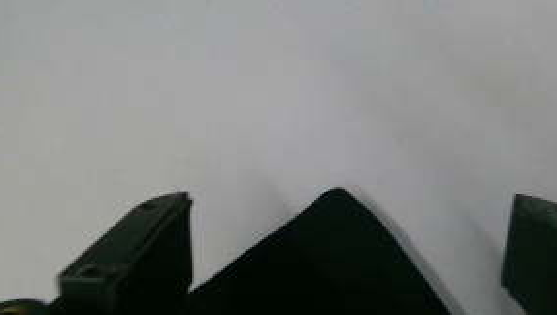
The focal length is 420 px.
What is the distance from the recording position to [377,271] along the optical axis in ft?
0.35

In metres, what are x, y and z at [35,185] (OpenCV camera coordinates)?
(-0.087, 0.010, 0.156)

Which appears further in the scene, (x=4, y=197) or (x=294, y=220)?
(x=4, y=197)

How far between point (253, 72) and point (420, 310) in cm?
9.9

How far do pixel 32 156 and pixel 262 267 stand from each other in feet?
0.34

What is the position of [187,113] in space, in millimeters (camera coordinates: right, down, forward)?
(-32, -15, 155)

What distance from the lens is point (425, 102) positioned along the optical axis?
13.1 centimetres

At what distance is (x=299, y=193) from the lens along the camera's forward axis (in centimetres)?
12.7

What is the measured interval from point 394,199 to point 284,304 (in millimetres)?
42

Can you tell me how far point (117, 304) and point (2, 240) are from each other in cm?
11.2

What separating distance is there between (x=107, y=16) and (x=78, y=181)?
0.08 m

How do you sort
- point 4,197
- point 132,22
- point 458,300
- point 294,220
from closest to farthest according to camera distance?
point 458,300, point 294,220, point 4,197, point 132,22

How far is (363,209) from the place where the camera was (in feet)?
0.38

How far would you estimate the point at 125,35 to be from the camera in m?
0.19

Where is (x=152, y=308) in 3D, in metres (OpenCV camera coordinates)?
(-0.022, 0.026, 0.073)

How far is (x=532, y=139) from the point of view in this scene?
0.380 feet

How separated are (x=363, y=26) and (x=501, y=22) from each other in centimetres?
4.6

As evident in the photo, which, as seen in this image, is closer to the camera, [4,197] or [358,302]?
[358,302]

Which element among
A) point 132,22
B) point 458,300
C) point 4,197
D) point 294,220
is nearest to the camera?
point 458,300

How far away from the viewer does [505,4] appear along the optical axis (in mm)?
143

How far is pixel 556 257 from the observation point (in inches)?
2.68

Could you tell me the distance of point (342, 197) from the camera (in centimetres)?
12.0

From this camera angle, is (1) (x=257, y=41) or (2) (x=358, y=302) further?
(1) (x=257, y=41)
